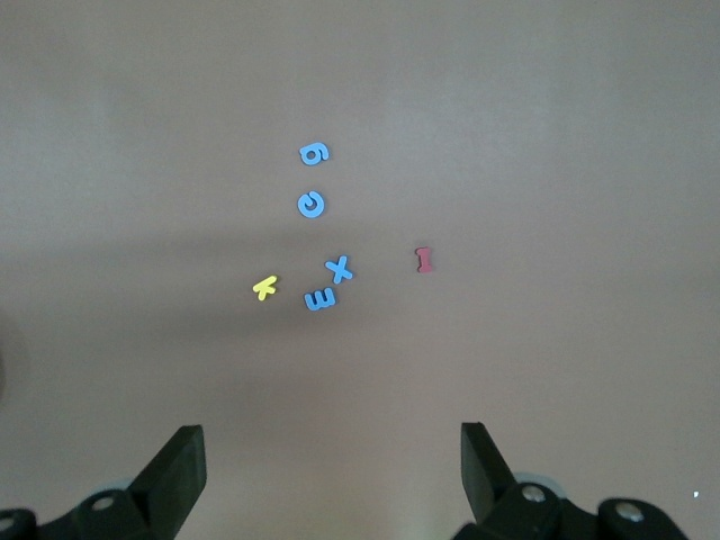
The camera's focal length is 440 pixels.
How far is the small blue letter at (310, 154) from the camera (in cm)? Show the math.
Real size ≈ 3.3 cm
Edge pixels: (302, 159), (326, 148)
Size in pixels = √((326 - 302)² + (159 - 148)²) = 26 px
Depth = focal length × real size / size in pixels = 440 × 3.3 / 26 = 55.8 cm
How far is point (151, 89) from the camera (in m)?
0.521
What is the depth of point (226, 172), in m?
0.540
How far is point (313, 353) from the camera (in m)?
0.587
